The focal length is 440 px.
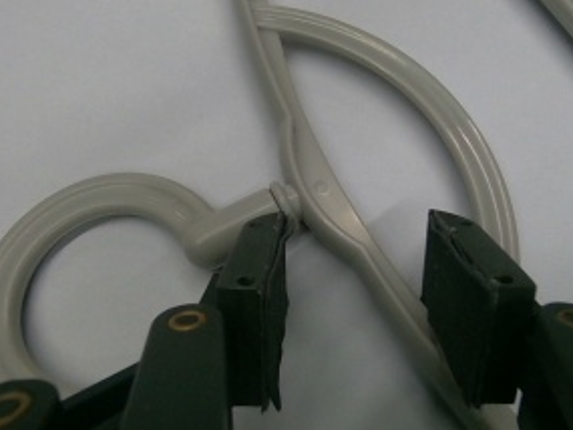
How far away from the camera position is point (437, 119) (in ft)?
0.379

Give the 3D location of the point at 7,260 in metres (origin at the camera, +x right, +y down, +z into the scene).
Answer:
(-0.069, 0.011, 0.112)

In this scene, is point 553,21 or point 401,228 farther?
point 553,21

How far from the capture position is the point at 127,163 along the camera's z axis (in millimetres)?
123

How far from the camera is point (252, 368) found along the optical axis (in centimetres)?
6.6

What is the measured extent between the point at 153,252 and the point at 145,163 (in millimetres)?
26

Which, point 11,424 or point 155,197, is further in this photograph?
point 155,197

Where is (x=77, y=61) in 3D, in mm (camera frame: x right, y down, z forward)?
(-63, -47, 136)

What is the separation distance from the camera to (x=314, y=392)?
0.321ft

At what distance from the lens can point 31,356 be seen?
10.5 centimetres

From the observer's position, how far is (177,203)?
0.112m

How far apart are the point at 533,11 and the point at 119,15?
0.428 feet

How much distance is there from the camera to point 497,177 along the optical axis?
0.357ft

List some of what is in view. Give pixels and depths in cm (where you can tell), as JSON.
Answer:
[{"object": "ring", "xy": [75, 254]}, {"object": "inner curved rib", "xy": [449, 113], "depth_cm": 11.5}]

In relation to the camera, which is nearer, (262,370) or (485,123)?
(262,370)

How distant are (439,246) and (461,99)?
63 millimetres

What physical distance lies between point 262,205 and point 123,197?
0.041m

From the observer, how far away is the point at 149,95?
0.427ft
